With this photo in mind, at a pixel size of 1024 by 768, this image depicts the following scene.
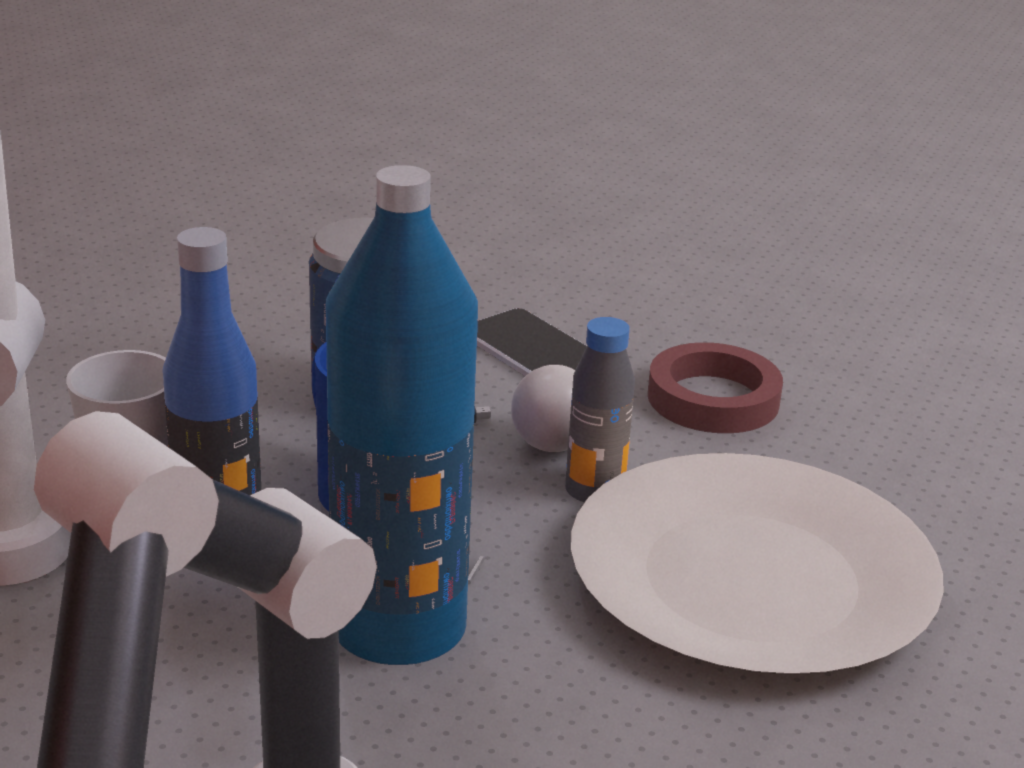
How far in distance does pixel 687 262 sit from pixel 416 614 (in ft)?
2.151

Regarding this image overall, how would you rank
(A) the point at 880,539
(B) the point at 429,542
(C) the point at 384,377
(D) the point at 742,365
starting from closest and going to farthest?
(C) the point at 384,377 < (B) the point at 429,542 < (A) the point at 880,539 < (D) the point at 742,365

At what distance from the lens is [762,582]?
1065 mm

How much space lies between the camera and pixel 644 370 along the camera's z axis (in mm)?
1326

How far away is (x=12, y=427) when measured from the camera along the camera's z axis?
0.995 meters

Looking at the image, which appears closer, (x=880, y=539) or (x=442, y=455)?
(x=442, y=455)

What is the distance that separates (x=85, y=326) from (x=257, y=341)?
15.1 centimetres

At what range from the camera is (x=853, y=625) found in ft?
3.357

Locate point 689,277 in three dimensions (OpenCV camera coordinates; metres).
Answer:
(0.169, -0.102, 1.489)

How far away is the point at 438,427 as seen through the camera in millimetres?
901

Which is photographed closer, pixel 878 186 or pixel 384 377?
pixel 384 377

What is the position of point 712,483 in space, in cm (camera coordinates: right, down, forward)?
(14.8, 7.3, 115.2)

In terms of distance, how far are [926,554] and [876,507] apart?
0.204 ft

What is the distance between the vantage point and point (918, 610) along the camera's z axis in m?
1.020

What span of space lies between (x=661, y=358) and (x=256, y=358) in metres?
0.340

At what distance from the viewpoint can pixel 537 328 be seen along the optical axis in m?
1.366

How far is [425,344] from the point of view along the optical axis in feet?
2.853
